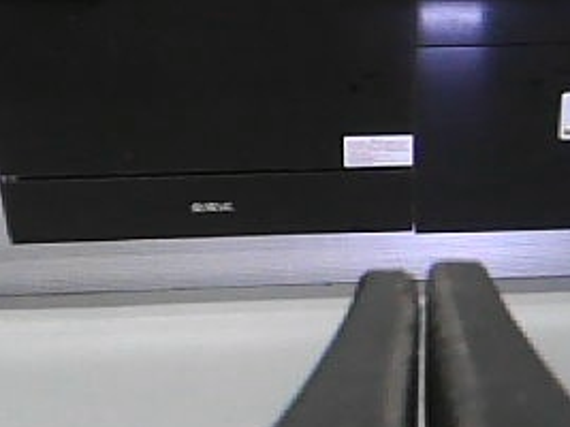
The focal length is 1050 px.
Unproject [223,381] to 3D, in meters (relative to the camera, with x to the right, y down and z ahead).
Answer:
(-0.080, 0.223, 1.497)

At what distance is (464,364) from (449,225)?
1.501m

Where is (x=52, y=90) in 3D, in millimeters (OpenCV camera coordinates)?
(-312, -167, 1472)

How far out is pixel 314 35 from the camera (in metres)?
1.411

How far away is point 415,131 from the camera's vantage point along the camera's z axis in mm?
1488

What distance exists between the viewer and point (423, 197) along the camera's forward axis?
5.087 feet

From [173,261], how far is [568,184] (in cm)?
59.7

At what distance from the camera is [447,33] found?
1.402m

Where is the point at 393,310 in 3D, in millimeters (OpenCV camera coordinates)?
(11, 9, 105)

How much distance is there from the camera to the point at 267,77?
4.754 feet

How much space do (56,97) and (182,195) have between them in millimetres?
225

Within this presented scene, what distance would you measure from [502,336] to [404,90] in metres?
1.373

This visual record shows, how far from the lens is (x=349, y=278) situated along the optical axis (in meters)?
1.637

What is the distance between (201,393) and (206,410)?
0.103ft

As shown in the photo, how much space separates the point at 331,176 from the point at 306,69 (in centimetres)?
17.6

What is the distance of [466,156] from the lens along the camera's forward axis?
1.509 metres

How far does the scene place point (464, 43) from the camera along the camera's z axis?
1.409 metres

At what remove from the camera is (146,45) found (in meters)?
1.428
